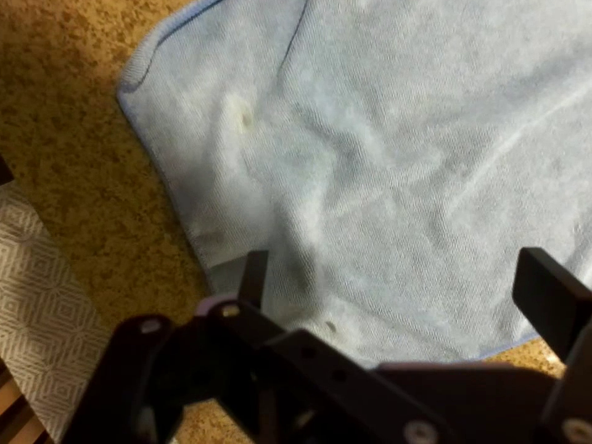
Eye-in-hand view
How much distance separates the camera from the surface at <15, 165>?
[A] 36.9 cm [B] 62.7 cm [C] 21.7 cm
[A]
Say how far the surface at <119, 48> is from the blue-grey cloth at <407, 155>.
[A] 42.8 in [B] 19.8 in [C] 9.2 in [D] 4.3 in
[C]
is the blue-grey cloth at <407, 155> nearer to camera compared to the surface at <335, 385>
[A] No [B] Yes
[A]
